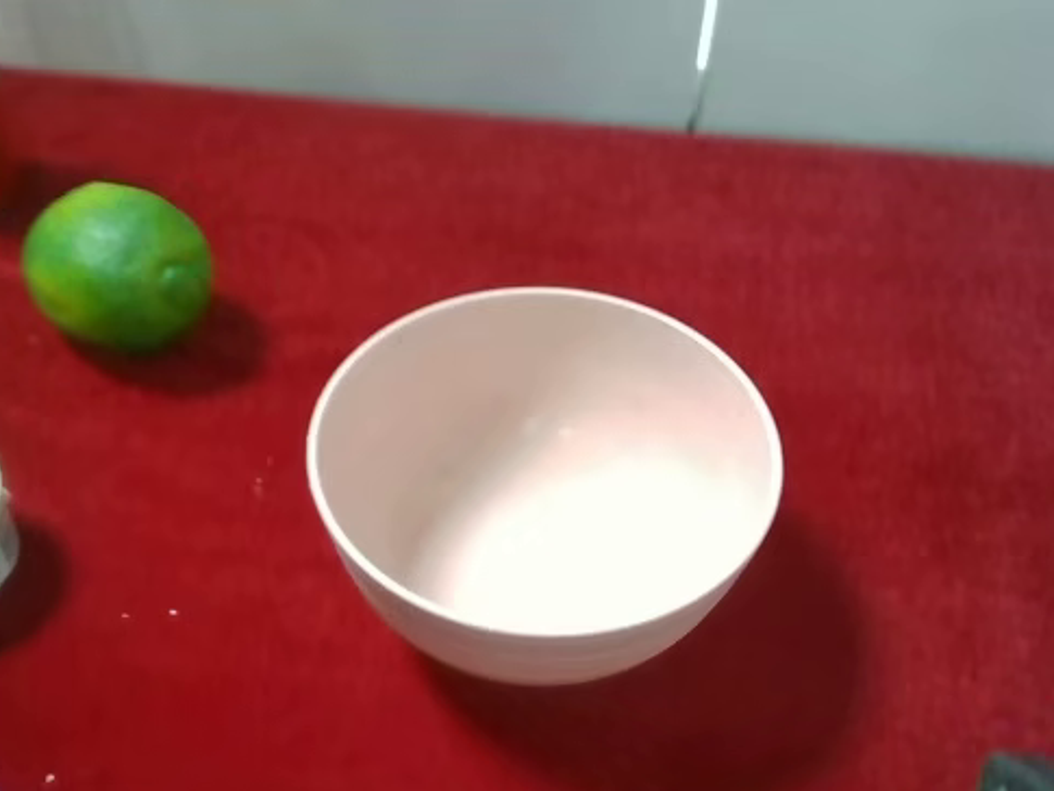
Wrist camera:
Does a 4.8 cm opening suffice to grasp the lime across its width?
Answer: No
